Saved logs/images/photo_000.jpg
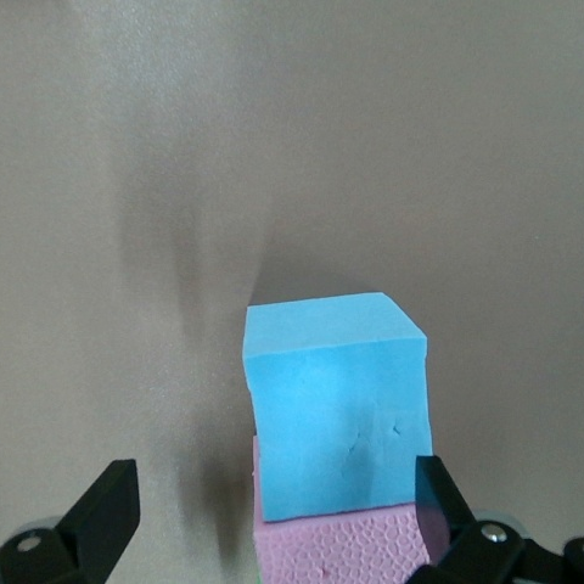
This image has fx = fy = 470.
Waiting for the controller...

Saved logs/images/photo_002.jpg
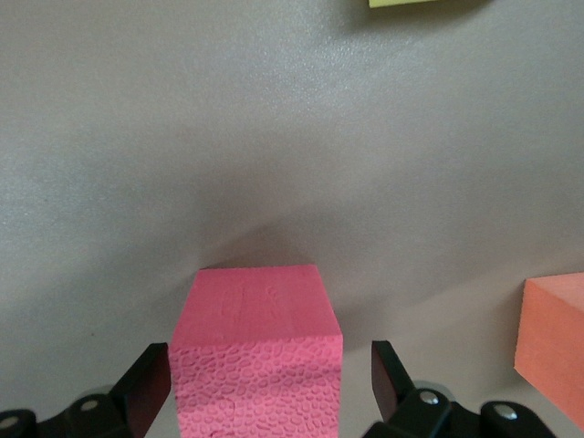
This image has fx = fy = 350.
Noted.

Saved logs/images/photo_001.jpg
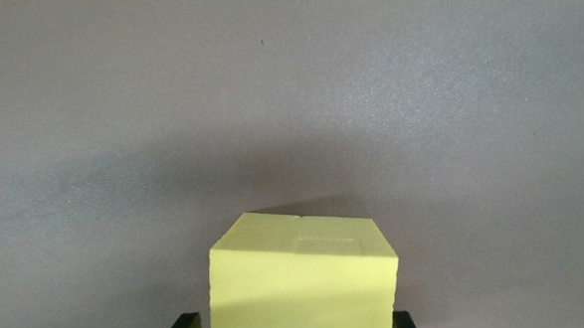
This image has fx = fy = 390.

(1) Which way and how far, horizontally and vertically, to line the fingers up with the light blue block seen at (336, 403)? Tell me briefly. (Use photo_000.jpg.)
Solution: About 1.9 centimeters to the right and 2.9 centimeters up.
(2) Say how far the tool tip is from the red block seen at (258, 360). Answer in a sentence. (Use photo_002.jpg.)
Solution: The red block seen at (258, 360) is 4.4 centimeters away.
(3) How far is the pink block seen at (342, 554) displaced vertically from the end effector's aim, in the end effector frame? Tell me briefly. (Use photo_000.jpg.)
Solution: Around 2.0 centimeters down, I think.
